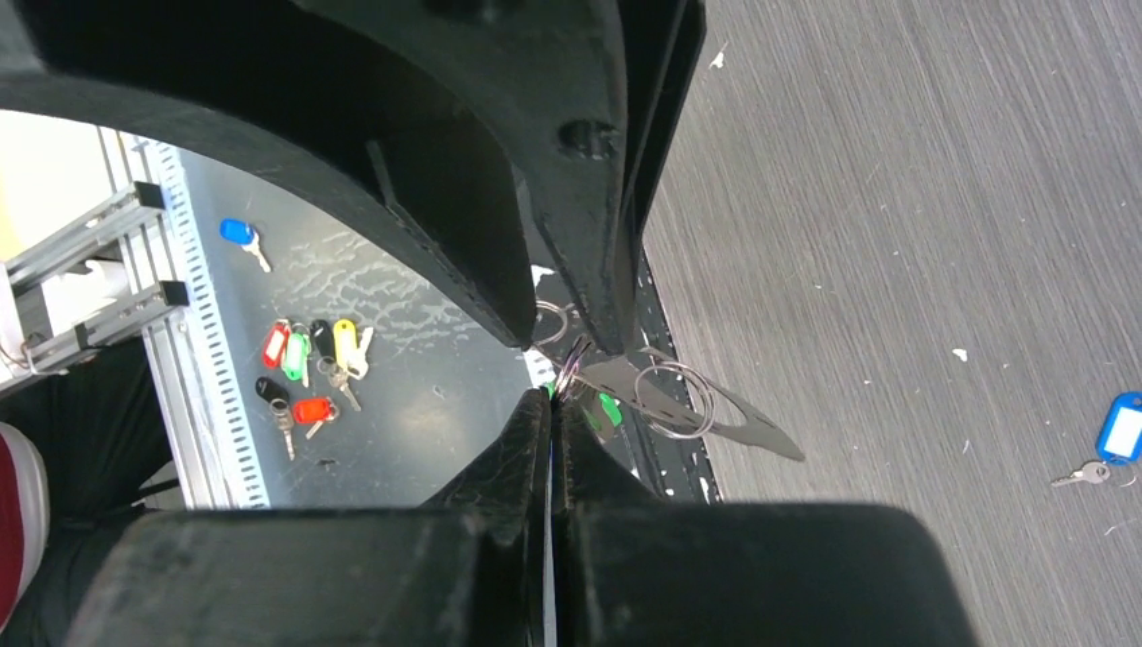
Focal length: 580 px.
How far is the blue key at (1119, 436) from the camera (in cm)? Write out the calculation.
Physical size ~ 4.4 cm
Endpoints: (1119, 396), (1119, 464)
Apparent size = 464 - 396 = 68 px
Depth = focal length * physical size / apparent size = 580 * 4.4 / 68 = 37.5 cm
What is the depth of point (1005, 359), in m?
0.395
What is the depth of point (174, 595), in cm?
3.1
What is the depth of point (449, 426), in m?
0.541
